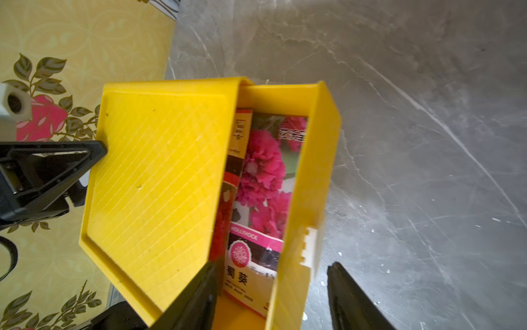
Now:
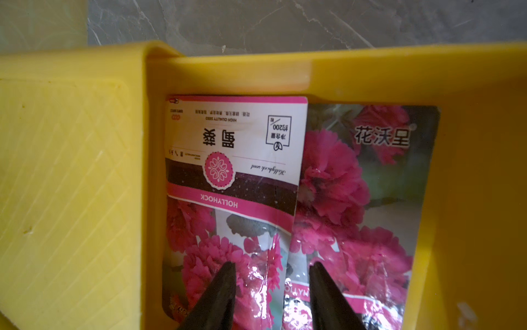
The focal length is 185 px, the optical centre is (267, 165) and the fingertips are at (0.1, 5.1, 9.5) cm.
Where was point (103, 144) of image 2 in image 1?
[202, 131]
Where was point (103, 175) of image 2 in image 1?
[199, 149]
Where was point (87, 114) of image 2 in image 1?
[195, 114]
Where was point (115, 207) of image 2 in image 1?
[203, 168]
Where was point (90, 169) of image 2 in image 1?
[191, 146]
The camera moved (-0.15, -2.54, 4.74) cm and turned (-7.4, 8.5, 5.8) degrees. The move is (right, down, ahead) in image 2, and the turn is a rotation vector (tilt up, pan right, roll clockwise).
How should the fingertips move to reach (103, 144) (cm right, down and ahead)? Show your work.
Same point in image 1: (202, 131)
Lens distortion: small
Corrected for the turn = (202, 131) rotated by (7.4, -8.5, -5.8) degrees = (162, 111)
Shift in x = 162 - 103 = 59 px
Pixels from centre = 162 - 267 = -105 px
Depth = (focal length × move right - pixels from centre × move ahead) / shift = (185 × (-0.15) - (-105) × 4.74) / 59 = (-27.75 - (-497.7)) / 59 = 469.95 / 59 = 8.0 cm
Right of the camera = (x - centre x) × depth / focal length = (103 - 267) × 8.0 / 185 = -7.1 cm
Down from the camera = (y - centre y) × depth / focal length = (144 - 165) × 8.0 / 185 = -0.9 cm
From the fingertips = (right, down, depth) - fingertips = (-7.1, -0.9, 8.0) - (0.1, 5.1, 9.5) = (-7.2, -6.0, -1.5) cm
Is that point where the fingertips would close? no
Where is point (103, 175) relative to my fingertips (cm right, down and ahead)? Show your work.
Same point in image 1: (199, 149)
Lens distortion: small
Corrected for the turn = (199, 149) rotated by (7.4, -8.5, -5.8) degrees = (161, 132)
Shift in x = 161 - 103 = 58 px
Pixels from centre = 161 - 267 = -106 px
Depth = (focal length × move right - pixels from centre × move ahead) / shift = (185 × (-0.15) - (-106) × 4.74) / 58 = (-27.75 - (-502.44)) / 58 = 474.69 / 58 = 8.2 cm
Right of the camera = (x - centre x) × depth / focal length = (103 - 267) × 8.2 / 185 = -7.3 cm
Down from the camera = (y - centre y) × depth / focal length = (175 - 165) × 8.2 / 185 = 0.4 cm
From the fingertips = (right, down, depth) - fingertips = (-7.3, 0.4, 8.2) - (0.1, 5.1, 9.5) = (-7.4, -4.7, -1.3) cm
Is that point where the fingertips would close? no
